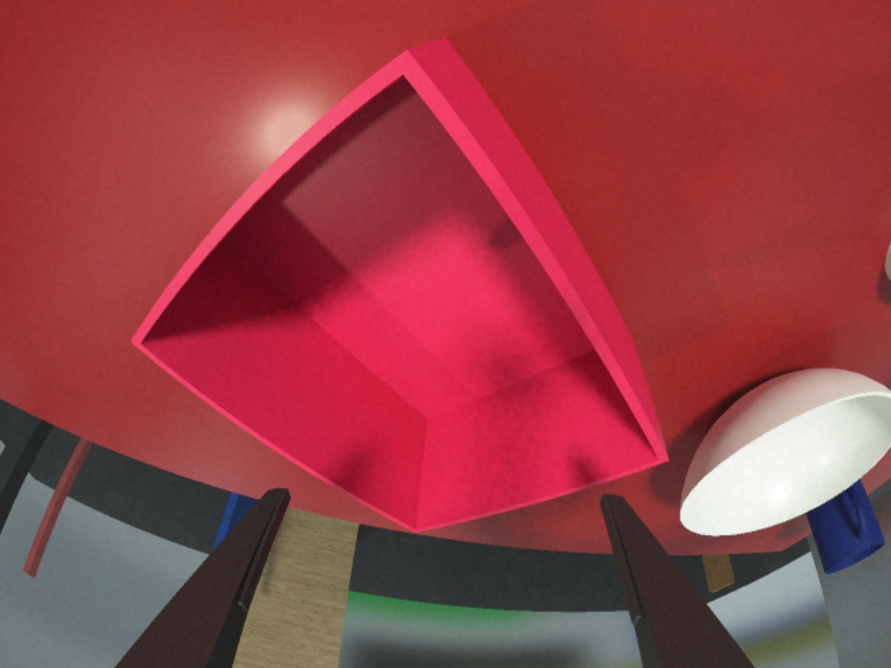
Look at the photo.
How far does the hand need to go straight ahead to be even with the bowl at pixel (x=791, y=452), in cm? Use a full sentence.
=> Along where the gripper points, the separation between its tips and the bowl at pixel (x=791, y=452) is 12.9 cm.
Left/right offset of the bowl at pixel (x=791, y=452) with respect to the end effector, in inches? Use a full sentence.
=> The side-to-side move that centers the gripper on the bowl at pixel (x=791, y=452) is 11.0 in right.
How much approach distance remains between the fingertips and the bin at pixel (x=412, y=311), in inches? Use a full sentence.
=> In the gripper's forward direction, the gap from the tips to the bin at pixel (x=412, y=311) measures 4.5 in.
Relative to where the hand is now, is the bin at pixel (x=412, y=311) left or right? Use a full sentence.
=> The lateral correction needed for the bin at pixel (x=412, y=311) is to the left.
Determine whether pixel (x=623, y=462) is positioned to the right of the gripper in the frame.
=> yes
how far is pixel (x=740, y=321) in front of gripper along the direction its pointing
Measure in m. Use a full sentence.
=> The fingertips would draw level with pixel (x=740, y=321) after a forward move of 0.112 m.
